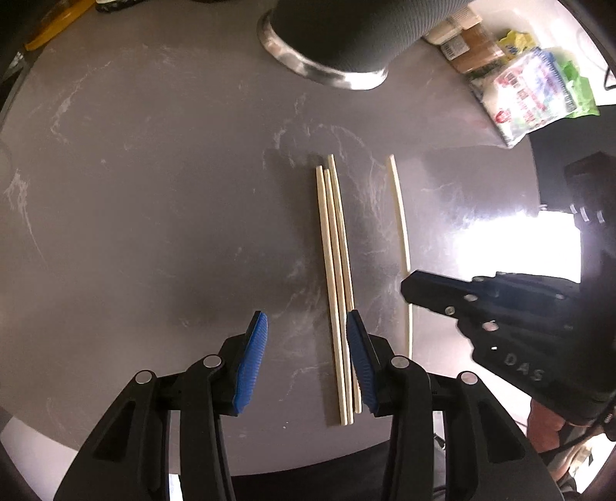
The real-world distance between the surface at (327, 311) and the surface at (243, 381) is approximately 8.1 cm.
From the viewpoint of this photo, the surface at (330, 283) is 14.3 cm away.
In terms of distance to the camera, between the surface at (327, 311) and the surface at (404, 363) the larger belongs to the surface at (327, 311).
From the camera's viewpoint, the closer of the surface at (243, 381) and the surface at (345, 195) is the surface at (243, 381).
